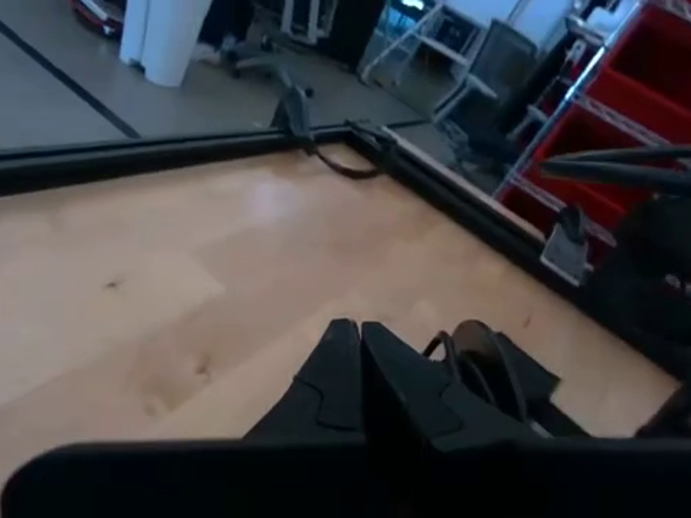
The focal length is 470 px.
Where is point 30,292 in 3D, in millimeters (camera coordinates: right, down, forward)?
(-157, 17, 222)

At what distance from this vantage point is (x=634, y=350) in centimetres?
51.9

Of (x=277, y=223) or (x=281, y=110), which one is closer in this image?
(x=277, y=223)

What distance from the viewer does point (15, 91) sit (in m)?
1.843

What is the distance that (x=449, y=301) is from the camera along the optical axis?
0.414m

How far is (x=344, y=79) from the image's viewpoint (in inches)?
171.62

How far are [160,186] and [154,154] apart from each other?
2.7 centimetres

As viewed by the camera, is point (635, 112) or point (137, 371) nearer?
point (137, 371)

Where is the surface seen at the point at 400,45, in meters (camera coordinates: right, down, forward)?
(0.565, -2.210, 4.852)

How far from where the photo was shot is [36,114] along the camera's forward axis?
1.789 metres

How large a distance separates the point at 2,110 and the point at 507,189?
1967 millimetres

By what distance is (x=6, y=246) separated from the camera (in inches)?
9.31

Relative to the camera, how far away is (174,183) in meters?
0.360

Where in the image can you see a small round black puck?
(478, 366)

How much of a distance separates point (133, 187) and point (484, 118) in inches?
120.91

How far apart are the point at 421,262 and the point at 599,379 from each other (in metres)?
0.190

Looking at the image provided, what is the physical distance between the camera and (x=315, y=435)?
5.8 cm

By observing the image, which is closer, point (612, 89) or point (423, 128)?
point (612, 89)
